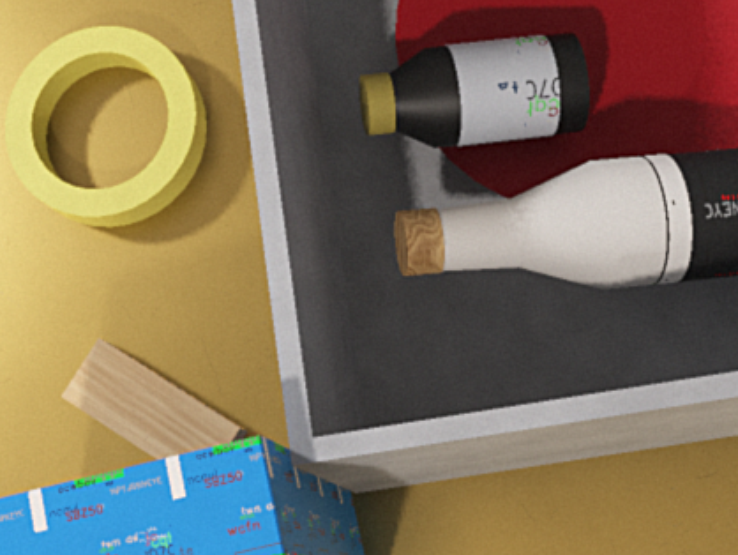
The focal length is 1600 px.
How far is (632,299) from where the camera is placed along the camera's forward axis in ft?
2.652

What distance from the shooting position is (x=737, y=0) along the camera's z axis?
0.820 meters

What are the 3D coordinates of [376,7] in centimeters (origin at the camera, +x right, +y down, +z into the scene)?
(0.4, -14.5, 85.8)

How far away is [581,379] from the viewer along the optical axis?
2.639 feet

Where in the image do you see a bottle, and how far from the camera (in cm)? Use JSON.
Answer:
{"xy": [675, 218], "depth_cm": 72.5}

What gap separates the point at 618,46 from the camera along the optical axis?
2.726 feet

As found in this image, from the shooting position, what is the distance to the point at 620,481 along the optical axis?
79.5 centimetres

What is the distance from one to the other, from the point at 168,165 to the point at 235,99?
0.057 meters

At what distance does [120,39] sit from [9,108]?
2.77 inches

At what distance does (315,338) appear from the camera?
70.0cm

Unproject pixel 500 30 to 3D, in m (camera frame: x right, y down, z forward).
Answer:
(0.069, -0.129, 0.842)

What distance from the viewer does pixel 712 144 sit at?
0.804 m

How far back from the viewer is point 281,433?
32.44 inches
